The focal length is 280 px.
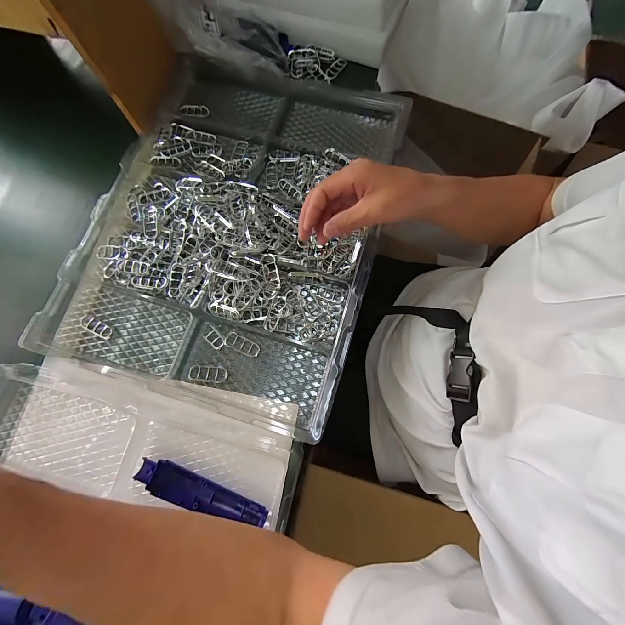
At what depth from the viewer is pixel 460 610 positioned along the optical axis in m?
0.16

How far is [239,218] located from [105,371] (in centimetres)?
27.8

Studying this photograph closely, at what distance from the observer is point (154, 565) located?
0.19m

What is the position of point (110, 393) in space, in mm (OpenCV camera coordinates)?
(-277, 111, 382)

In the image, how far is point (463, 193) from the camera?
325mm

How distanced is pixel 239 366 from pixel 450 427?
0.29 m

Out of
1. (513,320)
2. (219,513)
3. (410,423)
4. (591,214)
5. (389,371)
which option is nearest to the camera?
(591,214)

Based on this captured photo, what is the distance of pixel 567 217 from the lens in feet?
0.84

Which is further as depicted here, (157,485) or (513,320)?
(157,485)

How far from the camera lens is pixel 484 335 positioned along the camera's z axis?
315 millimetres

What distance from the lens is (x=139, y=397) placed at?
389 millimetres

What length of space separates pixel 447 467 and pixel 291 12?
0.79 metres

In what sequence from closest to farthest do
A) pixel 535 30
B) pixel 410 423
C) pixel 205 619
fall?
pixel 205 619 → pixel 410 423 → pixel 535 30

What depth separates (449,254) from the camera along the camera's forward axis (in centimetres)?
89.2

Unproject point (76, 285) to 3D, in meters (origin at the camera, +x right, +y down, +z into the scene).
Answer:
(-0.364, -0.041, 0.430)

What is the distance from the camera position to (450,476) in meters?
0.37

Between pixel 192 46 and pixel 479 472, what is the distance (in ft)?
2.43

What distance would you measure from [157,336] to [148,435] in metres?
0.14

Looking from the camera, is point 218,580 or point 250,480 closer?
point 218,580

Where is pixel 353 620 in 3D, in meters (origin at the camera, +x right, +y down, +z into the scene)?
(0.027, 0.202, 0.183)

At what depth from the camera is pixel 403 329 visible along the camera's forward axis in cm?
44.5

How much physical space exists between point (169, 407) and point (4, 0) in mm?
539
